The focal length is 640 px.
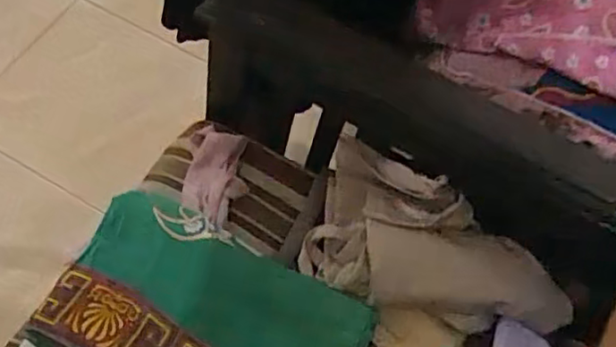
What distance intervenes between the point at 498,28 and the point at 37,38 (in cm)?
91.4

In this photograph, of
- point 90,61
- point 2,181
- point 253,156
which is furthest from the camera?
point 90,61

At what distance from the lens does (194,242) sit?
0.663 meters

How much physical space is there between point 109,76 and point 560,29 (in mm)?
936

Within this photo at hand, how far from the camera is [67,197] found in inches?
48.45

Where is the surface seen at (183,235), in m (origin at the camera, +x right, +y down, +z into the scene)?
(-0.129, 0.064, 0.649)

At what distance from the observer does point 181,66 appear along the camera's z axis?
144.5cm

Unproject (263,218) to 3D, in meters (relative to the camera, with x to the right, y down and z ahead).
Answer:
(-0.050, 0.050, 0.704)

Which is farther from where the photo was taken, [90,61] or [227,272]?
[90,61]

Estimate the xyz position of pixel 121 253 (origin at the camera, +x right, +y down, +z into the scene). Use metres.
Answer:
(-0.193, 0.082, 0.635)

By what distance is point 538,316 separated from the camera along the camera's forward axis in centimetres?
68.2

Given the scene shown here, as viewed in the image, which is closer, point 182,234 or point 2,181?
point 182,234

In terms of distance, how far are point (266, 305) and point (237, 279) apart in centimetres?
4.1

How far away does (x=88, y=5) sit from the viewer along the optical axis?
4.403ft

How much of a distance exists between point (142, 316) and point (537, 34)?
1.649ft

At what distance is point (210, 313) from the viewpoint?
63.2cm

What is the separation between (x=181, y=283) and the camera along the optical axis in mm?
640

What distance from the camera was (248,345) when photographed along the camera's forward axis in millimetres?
622

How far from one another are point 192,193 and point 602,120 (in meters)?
0.439

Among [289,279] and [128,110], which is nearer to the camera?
[289,279]

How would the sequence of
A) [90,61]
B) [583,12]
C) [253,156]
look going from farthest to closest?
[90,61], [253,156], [583,12]

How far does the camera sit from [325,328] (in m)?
0.635

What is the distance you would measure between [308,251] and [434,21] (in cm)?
31.2
